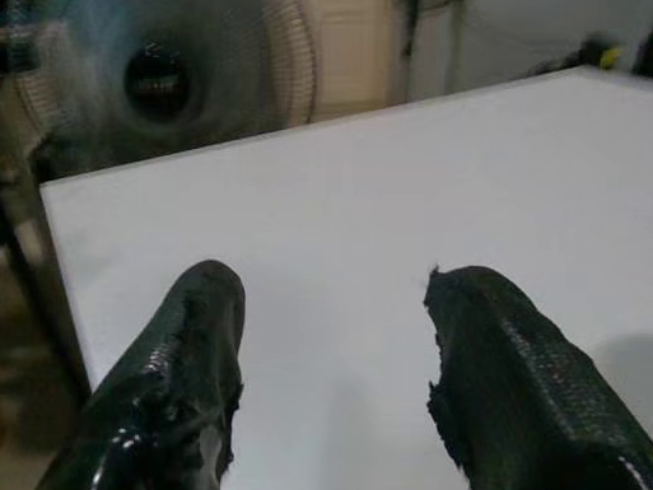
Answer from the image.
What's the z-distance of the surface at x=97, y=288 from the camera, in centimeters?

That's 31.4 cm.

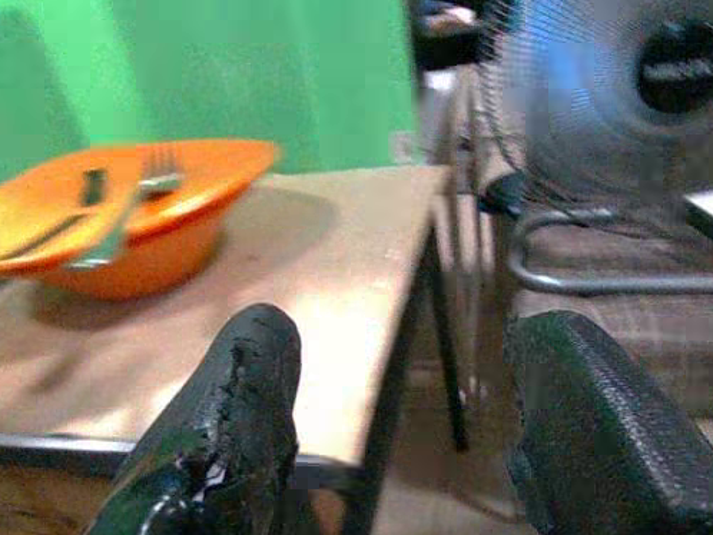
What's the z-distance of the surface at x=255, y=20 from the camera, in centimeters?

That's 46.3 cm.

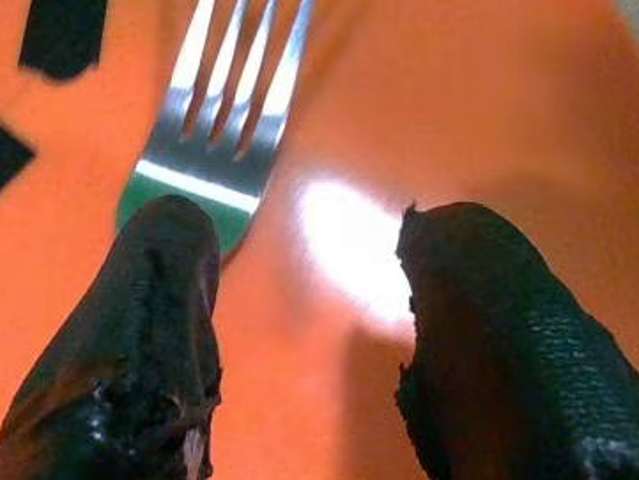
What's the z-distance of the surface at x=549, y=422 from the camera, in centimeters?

That's 6.6 cm.

